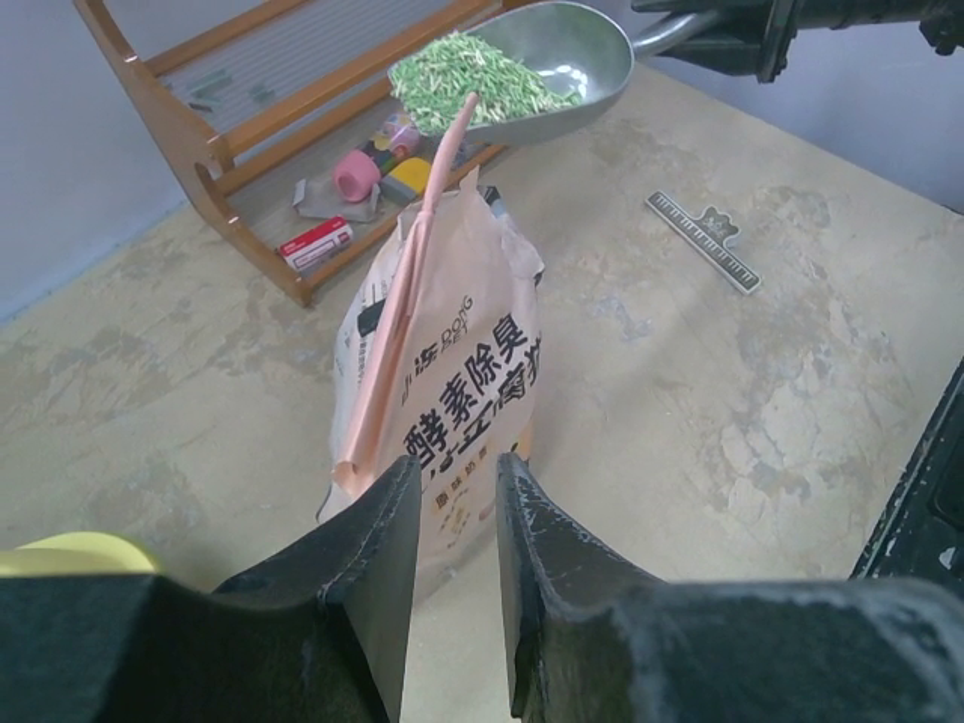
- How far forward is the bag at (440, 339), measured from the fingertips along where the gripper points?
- 10.4 centimetres.
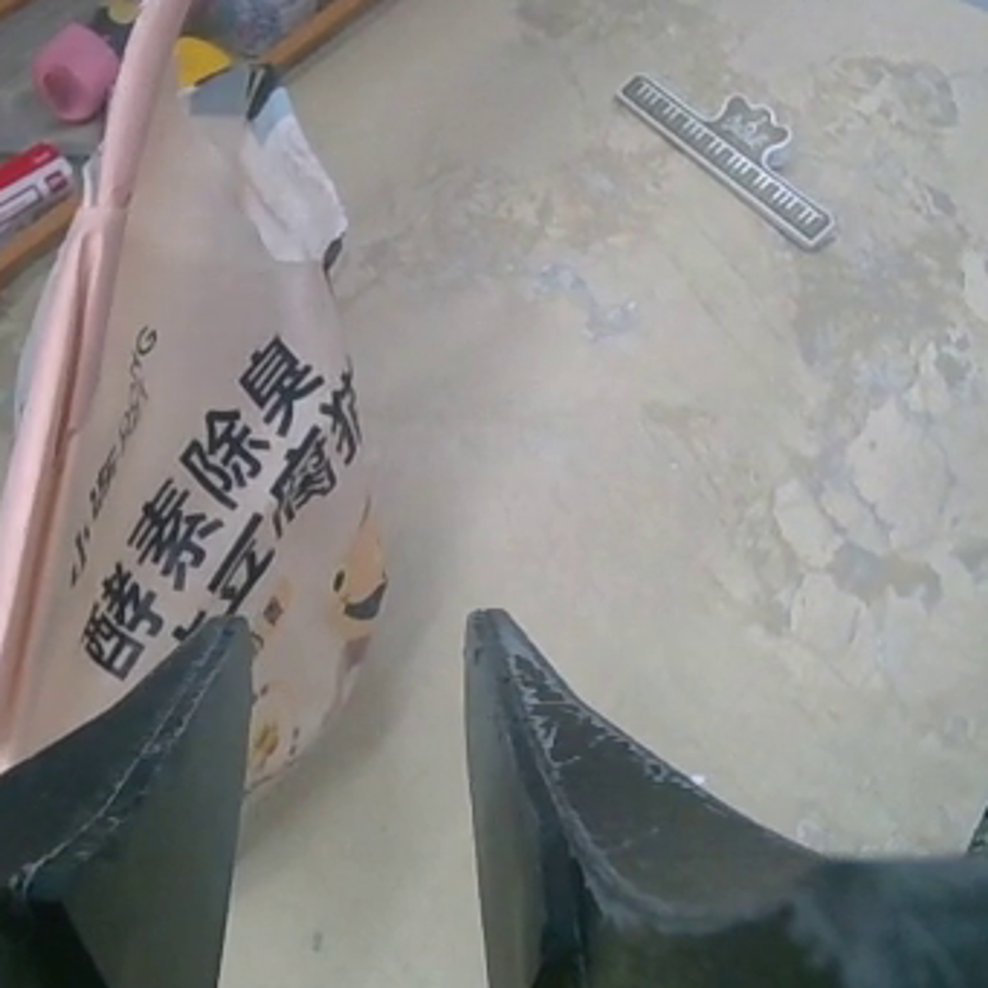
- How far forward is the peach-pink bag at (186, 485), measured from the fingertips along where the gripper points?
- 10.9 centimetres.
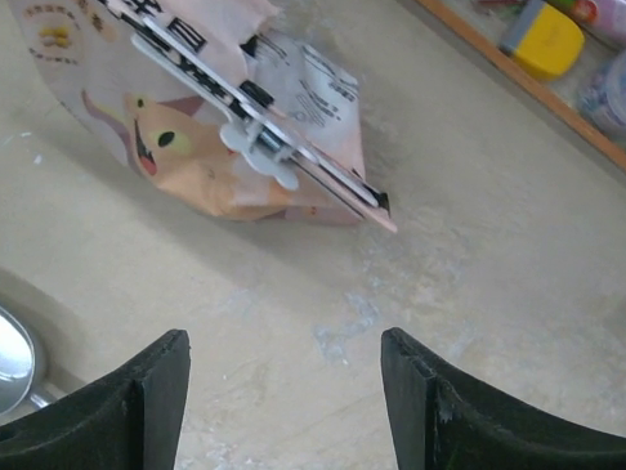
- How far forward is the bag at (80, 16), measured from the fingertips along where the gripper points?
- 18.2 centimetres.
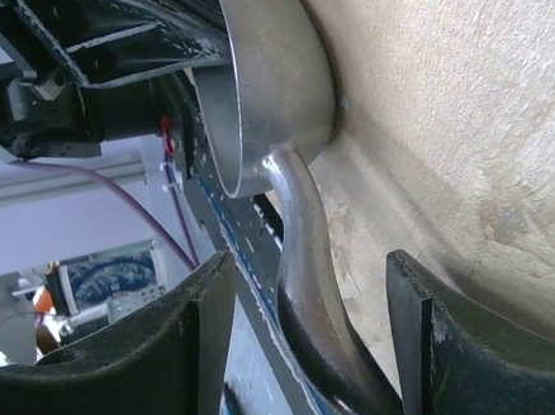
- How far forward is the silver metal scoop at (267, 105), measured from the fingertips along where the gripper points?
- 4.7 centimetres.
